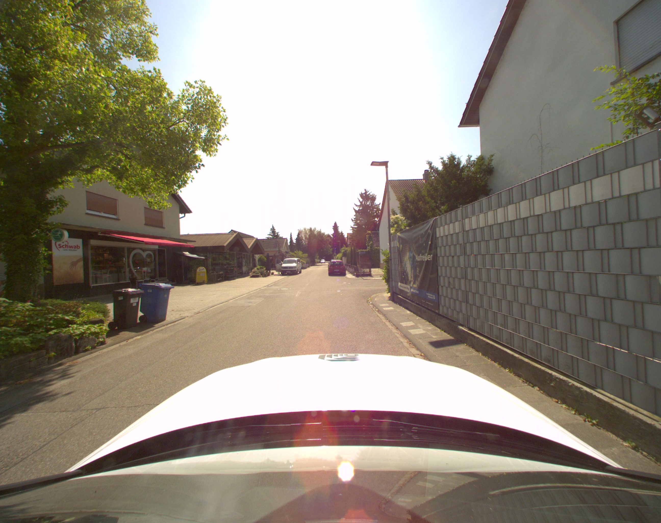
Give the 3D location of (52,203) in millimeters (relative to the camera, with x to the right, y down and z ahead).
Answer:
(-8180, -1615, 7153)

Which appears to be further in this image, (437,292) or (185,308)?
(185,308)

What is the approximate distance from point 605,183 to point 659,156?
363 mm

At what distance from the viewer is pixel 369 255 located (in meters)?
37.0

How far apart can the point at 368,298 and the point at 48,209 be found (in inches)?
406

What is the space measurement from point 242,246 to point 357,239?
38.7 meters

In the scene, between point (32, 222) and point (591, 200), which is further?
point (32, 222)

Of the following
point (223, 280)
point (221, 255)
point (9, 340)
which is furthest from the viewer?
point (221, 255)

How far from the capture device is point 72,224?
11776 millimetres

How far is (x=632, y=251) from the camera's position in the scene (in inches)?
73.6

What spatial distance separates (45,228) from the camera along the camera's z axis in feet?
23.3

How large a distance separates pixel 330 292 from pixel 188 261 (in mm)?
16999

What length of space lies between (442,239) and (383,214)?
24.0m

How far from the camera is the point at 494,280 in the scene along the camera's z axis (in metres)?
3.50

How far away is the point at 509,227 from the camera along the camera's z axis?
3.15 meters

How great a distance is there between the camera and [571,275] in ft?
7.75

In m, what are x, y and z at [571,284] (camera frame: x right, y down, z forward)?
(2.26, 0.23, 2.37)

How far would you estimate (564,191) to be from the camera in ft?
7.85

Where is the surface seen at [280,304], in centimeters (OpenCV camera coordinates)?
(-202, 160, 911)

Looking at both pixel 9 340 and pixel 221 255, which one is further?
pixel 221 255

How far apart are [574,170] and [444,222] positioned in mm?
2565

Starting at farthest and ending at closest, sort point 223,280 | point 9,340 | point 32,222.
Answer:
point 223,280 > point 32,222 > point 9,340

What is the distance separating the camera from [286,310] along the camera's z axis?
7.78m
